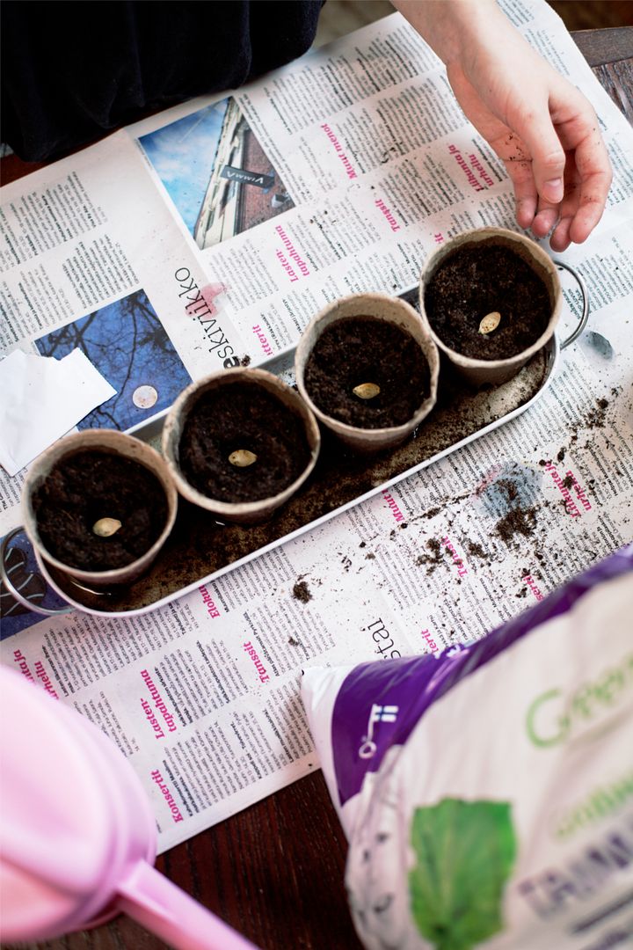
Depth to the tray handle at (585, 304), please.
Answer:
59.8 cm or so.
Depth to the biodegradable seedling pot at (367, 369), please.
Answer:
55.6 cm or so.
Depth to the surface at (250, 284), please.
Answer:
62.1 cm or so.
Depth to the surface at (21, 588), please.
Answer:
58.1 cm or so.
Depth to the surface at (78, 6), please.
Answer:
52.5 cm or so.
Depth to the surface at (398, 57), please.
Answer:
64.4 cm or so.
